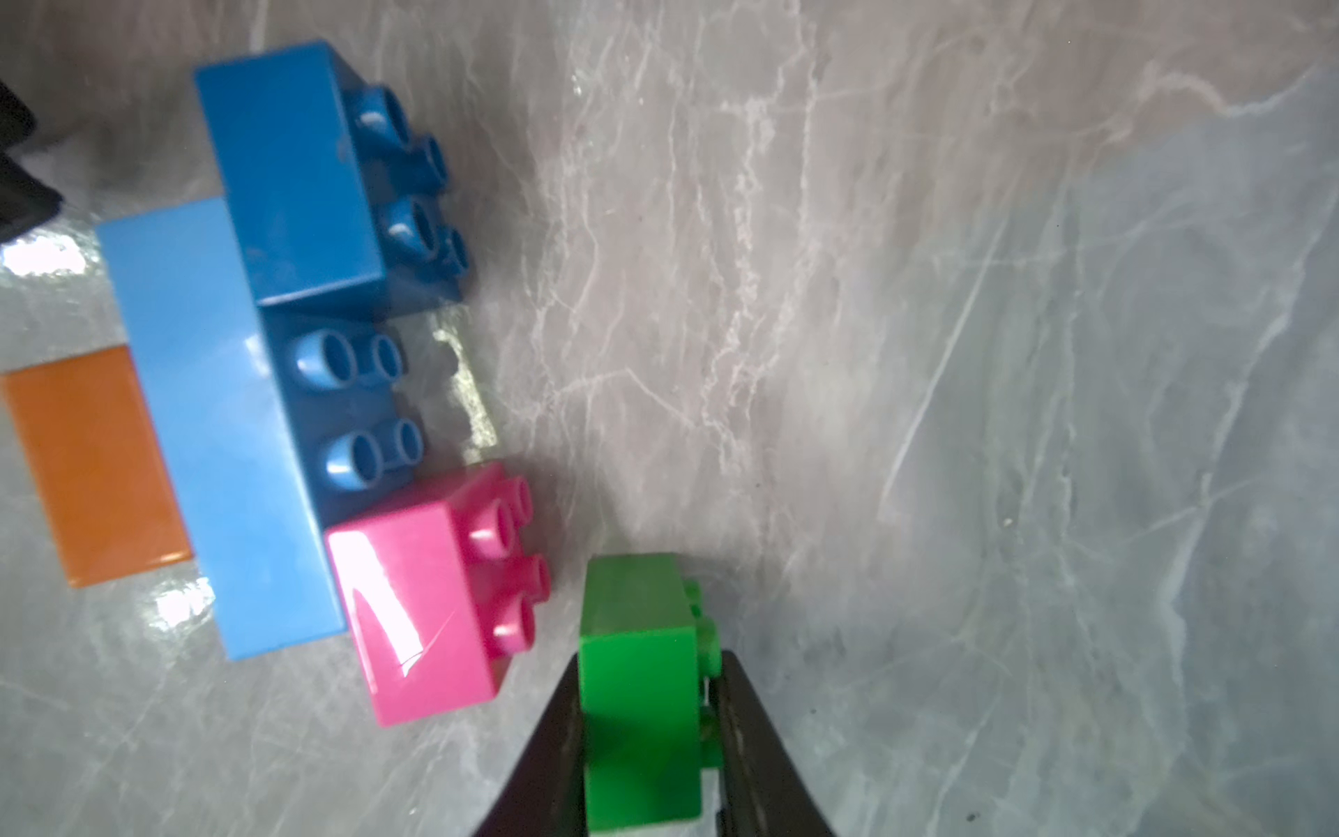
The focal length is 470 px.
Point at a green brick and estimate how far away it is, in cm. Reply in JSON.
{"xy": [648, 652], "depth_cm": 7.6}
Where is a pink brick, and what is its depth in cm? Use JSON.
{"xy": [443, 588], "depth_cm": 7.5}
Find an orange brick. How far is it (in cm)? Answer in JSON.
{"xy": [127, 498], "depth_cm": 7.1}
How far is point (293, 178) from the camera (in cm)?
6.8
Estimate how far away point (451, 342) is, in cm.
10.1
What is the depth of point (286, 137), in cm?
6.8
